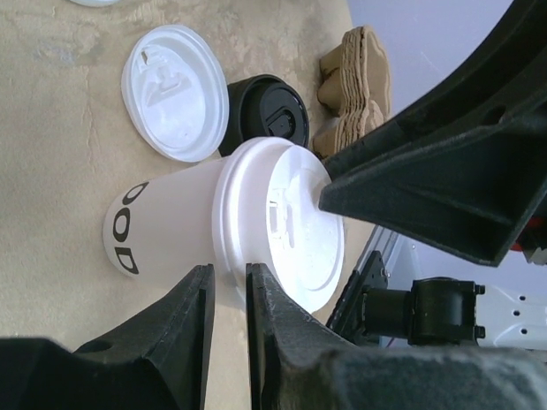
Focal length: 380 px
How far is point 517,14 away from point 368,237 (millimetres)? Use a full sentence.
Going straight from point 517,14 to point 368,237 covers 461 millimetres.
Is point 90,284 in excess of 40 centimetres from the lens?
No.
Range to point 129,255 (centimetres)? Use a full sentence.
Relative to the camera, point 129,255 sits at a depth of 20.3 centimetres.
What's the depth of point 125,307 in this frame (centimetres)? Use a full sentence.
Point 125,307 has a depth from the camera of 23.1 centimetres.
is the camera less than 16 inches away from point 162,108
Yes.
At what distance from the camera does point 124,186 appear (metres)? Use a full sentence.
From where the picture was taken, point 124,186 is about 0.235 metres away.
